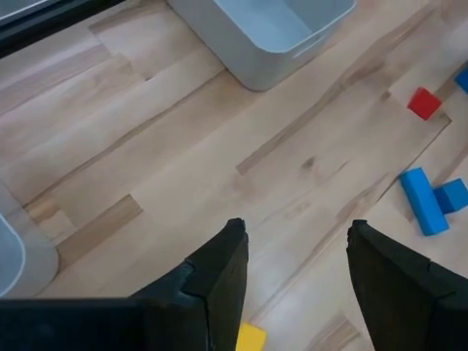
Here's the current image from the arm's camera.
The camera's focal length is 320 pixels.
**Taking x to grow rightward, would the offset dx = x_object - x_centre for the red block at x=424, y=105 be negative or positive?**
positive

**In top-left-origin pixel coordinates, would checking whether the y of the blue block at x=415, y=183 exceeds the y of the yellow block at x=253, y=335 return true?**
no

**When the red block at x=424, y=105 is pulled away from the yellow block at x=253, y=335, which side of the red block at x=424, y=105 goes first, right or left?**
right

**Rebuilding this photo as paper cutout layers, should the red block at x=424, y=105 be placed in front of the yellow block at x=253, y=335?**
no

